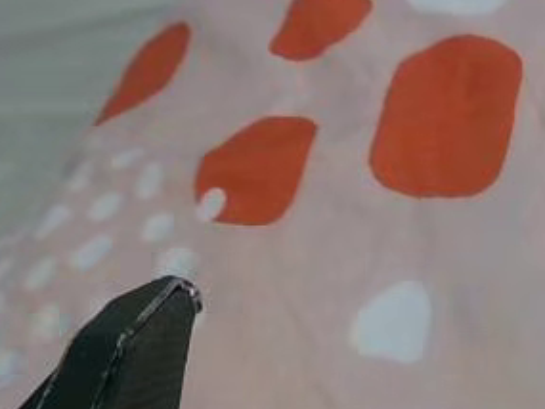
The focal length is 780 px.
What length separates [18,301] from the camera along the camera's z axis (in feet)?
0.905

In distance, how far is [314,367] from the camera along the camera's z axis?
21.2 centimetres

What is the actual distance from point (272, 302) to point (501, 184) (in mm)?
77

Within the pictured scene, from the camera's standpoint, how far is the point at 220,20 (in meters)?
0.344

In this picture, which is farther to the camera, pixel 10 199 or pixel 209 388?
pixel 10 199

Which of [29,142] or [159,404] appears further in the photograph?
[29,142]

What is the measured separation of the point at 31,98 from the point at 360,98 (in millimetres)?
464

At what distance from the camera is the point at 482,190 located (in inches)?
9.06

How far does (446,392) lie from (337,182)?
8.1 cm

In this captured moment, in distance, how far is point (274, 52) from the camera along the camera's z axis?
309mm

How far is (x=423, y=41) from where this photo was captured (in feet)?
0.925

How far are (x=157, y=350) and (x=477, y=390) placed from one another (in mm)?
120

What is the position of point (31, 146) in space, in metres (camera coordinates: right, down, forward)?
(-0.181, -0.044, 0.623)

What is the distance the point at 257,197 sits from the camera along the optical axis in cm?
26.0

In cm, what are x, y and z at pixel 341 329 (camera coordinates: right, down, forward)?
(2.0, 3.5, 21.7)

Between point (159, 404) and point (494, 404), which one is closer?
point (159, 404)

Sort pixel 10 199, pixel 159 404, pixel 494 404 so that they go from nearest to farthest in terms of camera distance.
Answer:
1. pixel 159 404
2. pixel 494 404
3. pixel 10 199

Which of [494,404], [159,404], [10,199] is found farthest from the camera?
[10,199]

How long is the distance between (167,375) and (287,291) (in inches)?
5.10

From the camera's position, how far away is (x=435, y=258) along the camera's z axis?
0.221m

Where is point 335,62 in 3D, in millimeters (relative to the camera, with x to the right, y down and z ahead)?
(24, -52, 289)

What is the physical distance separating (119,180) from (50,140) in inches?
13.47

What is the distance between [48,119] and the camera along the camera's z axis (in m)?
0.642
